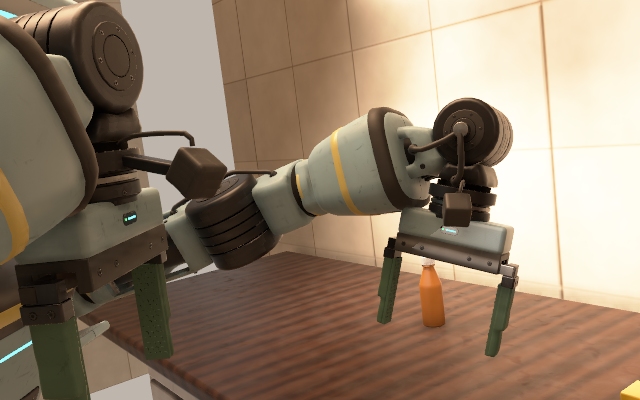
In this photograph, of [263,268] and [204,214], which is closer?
[204,214]

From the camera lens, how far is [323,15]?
1781 millimetres

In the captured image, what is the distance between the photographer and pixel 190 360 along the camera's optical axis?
117.0 cm

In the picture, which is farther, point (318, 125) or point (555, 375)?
point (318, 125)

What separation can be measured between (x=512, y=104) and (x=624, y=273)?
41.7cm

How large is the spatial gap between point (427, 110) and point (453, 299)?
0.481m

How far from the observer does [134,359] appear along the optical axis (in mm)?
3463

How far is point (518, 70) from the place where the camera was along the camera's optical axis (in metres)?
1.296

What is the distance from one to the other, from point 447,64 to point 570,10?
0.326 meters

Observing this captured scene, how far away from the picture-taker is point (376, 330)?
1.210 meters

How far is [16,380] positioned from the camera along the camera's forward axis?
0.684m

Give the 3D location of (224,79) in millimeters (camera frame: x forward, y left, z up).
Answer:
(2315, 365, 461)

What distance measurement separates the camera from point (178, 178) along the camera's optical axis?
0.354 m

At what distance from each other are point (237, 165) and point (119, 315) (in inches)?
36.71

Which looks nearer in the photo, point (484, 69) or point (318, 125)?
point (484, 69)

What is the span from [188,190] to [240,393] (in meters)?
0.723

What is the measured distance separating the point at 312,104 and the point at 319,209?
4.056 feet

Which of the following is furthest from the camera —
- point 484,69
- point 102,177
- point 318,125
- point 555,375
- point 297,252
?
point 297,252

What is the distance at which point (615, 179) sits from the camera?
1169mm

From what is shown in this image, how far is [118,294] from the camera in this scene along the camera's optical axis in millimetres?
809

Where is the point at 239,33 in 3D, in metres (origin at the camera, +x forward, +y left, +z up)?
(2.171, 0.289, 0.597)

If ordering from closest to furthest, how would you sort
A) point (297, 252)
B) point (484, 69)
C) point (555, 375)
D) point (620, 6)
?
1. point (555, 375)
2. point (620, 6)
3. point (484, 69)
4. point (297, 252)

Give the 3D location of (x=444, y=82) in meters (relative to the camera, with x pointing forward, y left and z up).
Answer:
(1.463, -0.301, 0.284)
